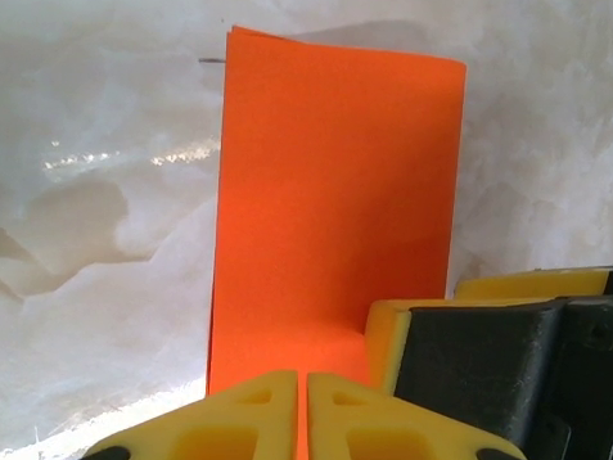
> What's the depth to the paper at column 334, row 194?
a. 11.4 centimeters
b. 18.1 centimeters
b
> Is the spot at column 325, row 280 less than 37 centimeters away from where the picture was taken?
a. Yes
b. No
a
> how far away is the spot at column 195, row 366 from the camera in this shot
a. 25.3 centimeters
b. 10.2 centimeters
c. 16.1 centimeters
c
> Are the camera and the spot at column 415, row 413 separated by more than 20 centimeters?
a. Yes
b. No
b
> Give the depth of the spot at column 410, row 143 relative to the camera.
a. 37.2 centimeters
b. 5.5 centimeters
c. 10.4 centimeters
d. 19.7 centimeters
d
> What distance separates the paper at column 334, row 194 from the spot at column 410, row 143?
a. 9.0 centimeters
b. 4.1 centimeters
b
